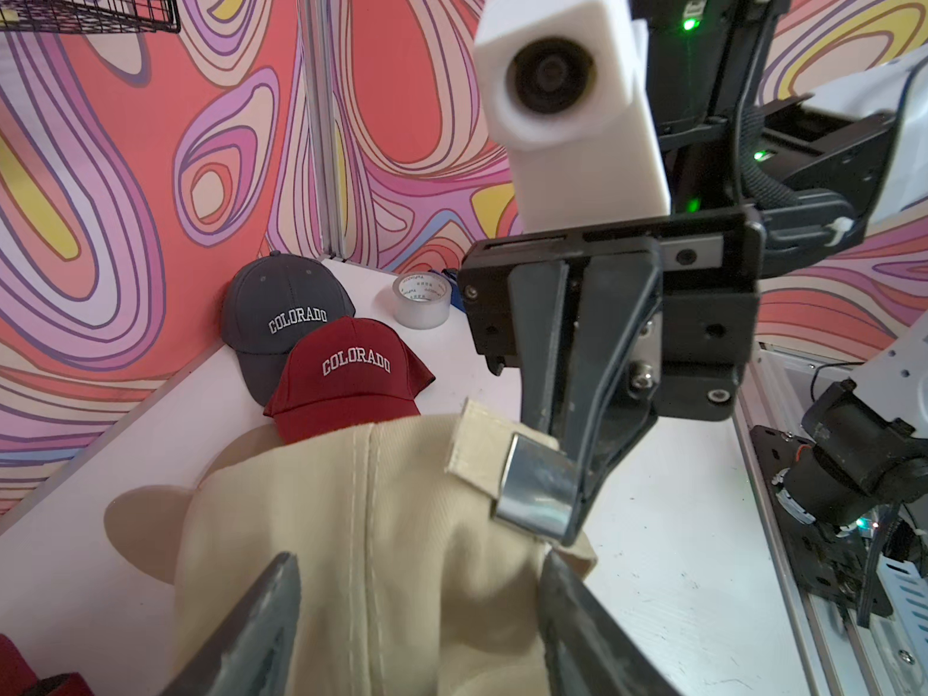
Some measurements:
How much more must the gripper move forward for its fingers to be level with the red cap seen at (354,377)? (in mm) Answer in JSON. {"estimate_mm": 317}
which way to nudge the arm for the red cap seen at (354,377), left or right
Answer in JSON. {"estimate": "left"}
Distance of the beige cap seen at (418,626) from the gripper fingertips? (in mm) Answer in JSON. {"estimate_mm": 11}
